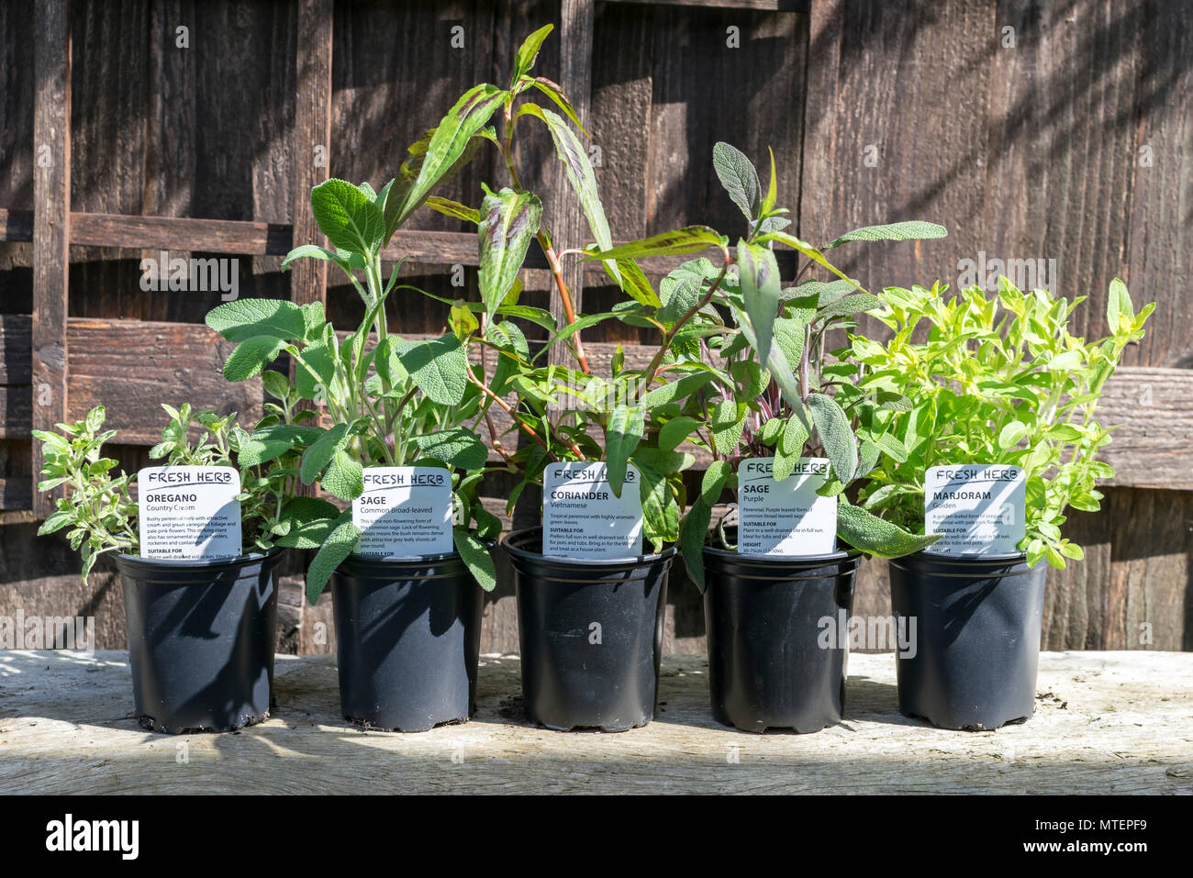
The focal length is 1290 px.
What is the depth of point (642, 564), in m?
0.772
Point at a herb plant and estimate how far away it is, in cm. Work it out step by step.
Position in the image: (790, 369)
Opposite edges: (732, 147), (851, 544)
Apparent size = sqrt((851 - 732)^2 + (544 - 147)^2) = 414 px
Actual size: about 24.6 cm
Depth = focal length * actual size / apparent size = 1290 * 24.6 / 414 = 76.7 cm
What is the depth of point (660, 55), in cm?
98.0
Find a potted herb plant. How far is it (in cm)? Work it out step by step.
Position in the image: (575, 427)
Opposite edges: (528, 40), (618, 727)
Apparent size = sqrt((618 - 528)^2 + (727 - 40)^2) = 693 px
Actual size: about 42.0 cm
Depth = focal length * actual size / apparent size = 1290 * 42.0 / 693 = 78.2 cm
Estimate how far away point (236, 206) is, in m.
0.979
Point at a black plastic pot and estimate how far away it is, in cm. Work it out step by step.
Position in the image: (588, 635)
Opposite edges: (540, 527), (609, 730)
Apparent size = sqrt((609 - 540)^2 + (730 - 527)^2) = 214 px
Actual size: about 13.0 cm
Depth = focal length * actual size / apparent size = 1290 * 13.0 / 214 = 78.4 cm
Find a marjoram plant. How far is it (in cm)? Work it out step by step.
Position in the image: (991, 400)
Opposite edges: (839, 376), (1109, 428)
Apparent size = sqrt((1109 - 839)^2 + (428 - 376)^2) = 275 px
Actual size: about 16.9 cm
Depth = focal length * actual size / apparent size = 1290 * 16.9 / 275 = 79.3 cm
